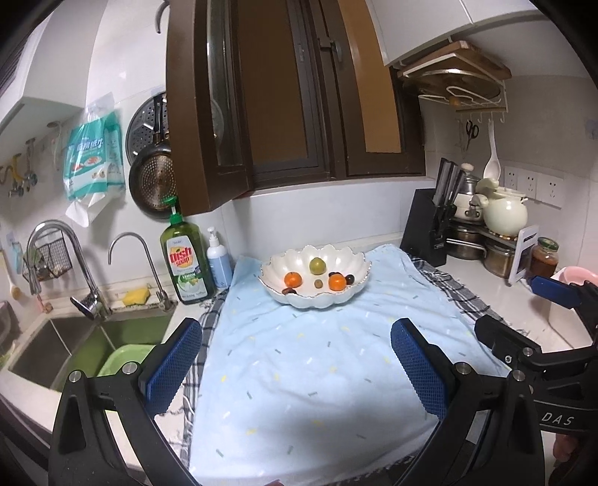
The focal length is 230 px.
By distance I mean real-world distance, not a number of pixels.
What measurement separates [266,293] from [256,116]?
1.944ft

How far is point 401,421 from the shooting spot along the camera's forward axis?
23.1 centimetres

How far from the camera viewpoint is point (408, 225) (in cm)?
68.8

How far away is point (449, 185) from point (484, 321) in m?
0.55

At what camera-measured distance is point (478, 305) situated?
41.8 cm

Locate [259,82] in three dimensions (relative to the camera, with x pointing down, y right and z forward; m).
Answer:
(-0.606, -0.131, 0.640)

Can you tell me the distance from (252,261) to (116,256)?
19.19 inches

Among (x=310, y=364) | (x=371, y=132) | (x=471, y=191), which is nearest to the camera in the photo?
(x=310, y=364)

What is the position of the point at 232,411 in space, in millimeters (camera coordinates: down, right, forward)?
(241, -98, 282)

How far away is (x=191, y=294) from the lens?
0.58m

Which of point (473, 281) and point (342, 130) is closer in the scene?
point (473, 281)

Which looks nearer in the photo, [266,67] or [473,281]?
[473,281]

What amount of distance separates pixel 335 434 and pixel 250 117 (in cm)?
87.2

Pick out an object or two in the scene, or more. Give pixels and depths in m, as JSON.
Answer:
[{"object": "green dish-soap bottle", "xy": [186, 262], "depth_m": 0.550}, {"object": "white scalloped ceramic bowl", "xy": [355, 262], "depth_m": 0.624}]

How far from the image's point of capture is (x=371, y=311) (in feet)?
1.60

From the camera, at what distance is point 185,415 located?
0.885 ft

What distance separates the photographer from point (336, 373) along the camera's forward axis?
34.2 cm

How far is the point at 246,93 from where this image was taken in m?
0.65
